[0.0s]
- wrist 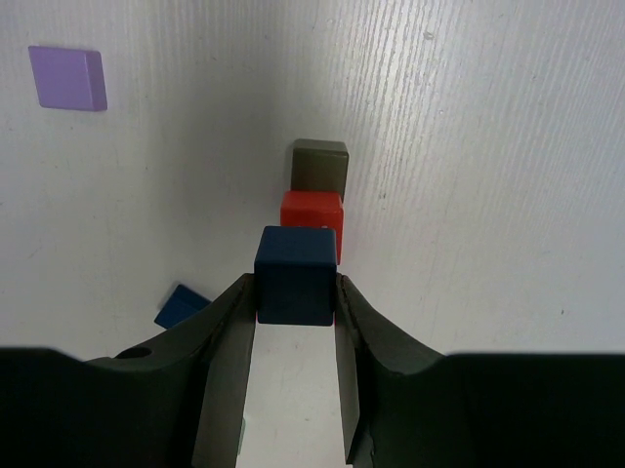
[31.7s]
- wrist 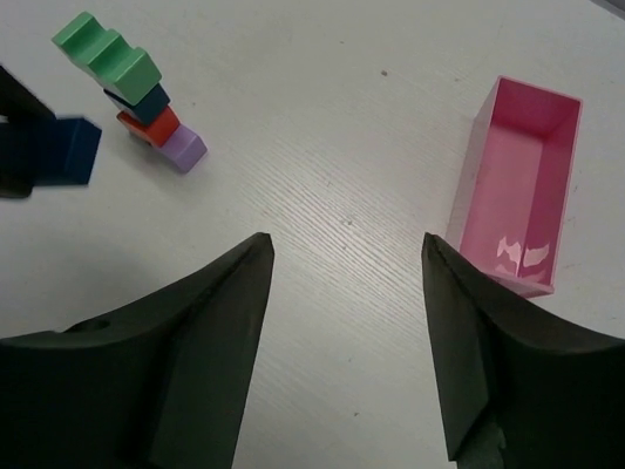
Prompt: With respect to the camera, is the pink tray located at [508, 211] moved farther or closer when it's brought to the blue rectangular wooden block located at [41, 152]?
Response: closer

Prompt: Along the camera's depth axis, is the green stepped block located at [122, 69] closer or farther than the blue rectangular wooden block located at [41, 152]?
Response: farther

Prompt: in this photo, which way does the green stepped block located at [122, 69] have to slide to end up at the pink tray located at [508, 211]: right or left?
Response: right

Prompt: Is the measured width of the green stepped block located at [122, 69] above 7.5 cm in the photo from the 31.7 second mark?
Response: no

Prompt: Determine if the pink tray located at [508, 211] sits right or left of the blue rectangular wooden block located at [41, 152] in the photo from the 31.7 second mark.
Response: right

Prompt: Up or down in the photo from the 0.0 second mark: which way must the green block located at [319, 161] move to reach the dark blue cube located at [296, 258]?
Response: down

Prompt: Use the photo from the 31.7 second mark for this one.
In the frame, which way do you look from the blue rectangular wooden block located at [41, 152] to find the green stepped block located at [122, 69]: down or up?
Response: up

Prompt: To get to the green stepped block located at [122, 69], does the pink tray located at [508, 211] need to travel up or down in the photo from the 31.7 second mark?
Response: up

